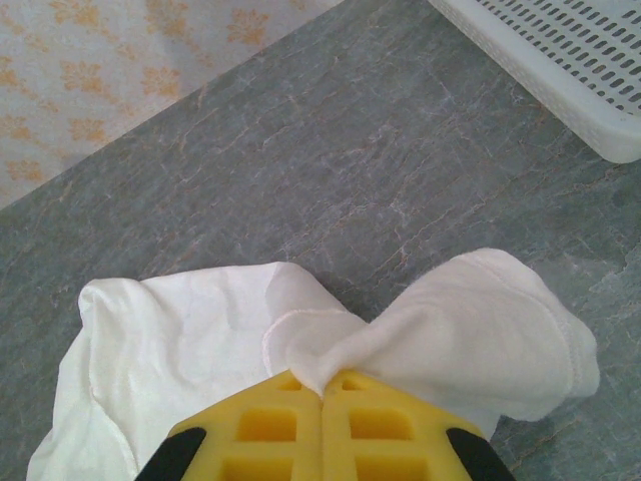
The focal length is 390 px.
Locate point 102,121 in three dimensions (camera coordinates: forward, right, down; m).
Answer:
(0.565, -0.323, -0.168)

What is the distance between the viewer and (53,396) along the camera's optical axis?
463 mm

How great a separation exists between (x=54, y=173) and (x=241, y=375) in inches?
20.19

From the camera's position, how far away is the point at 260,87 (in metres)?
0.493

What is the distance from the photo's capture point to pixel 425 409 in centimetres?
6.9

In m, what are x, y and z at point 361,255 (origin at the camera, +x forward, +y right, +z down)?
(0.355, 0.033, 0.016)

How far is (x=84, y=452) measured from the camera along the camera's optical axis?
0.374 m

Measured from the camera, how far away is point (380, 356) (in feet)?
0.300

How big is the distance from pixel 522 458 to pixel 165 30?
1.823 feet

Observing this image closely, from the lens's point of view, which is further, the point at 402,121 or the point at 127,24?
the point at 127,24

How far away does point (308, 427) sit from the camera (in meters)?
0.064

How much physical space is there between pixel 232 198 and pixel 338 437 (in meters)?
0.408

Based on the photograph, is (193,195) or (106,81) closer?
(193,195)

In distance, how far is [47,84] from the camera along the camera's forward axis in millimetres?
499

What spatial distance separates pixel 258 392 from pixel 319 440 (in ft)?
0.063

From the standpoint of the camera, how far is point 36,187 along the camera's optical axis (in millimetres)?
650

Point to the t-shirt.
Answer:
(332, 346)
